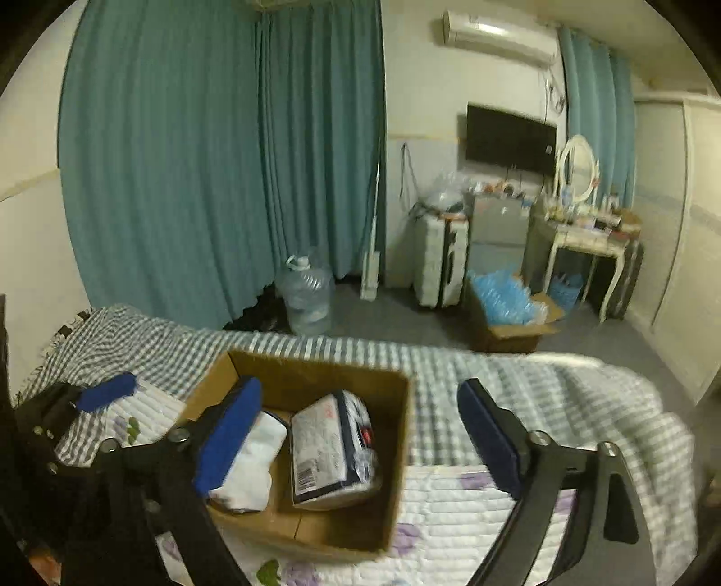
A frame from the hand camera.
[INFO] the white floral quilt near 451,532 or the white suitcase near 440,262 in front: white floral quilt
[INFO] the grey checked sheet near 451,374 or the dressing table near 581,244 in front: grey checked sheet
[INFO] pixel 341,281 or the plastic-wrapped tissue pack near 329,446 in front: plastic-wrapped tissue pack near 329,446
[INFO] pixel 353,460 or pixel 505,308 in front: pixel 353,460
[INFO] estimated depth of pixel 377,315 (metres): 1.82
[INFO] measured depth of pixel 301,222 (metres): 2.05
